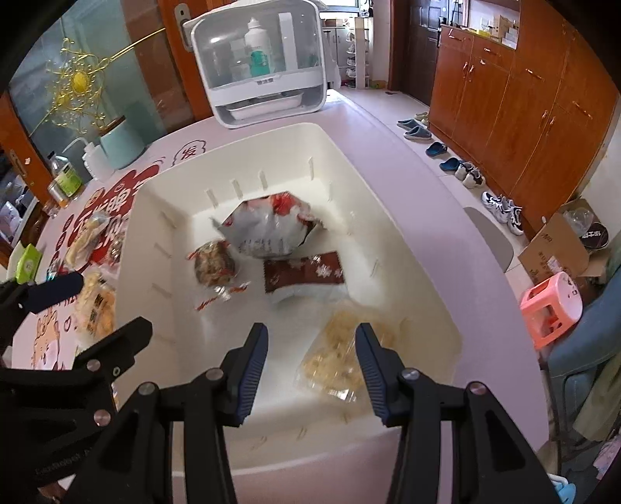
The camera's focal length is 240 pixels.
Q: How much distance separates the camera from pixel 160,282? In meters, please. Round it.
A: 0.23 meters from the camera.
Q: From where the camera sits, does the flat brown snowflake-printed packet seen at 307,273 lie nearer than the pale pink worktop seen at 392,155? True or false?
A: true
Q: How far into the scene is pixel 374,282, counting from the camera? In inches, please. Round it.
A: Somewhere near 9 inches.
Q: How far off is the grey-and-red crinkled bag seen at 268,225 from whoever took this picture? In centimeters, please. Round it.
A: That's 21 centimeters.
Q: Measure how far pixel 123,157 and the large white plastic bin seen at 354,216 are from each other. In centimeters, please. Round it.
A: Just about 62 centimeters.
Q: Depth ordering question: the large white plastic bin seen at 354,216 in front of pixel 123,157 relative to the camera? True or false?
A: true
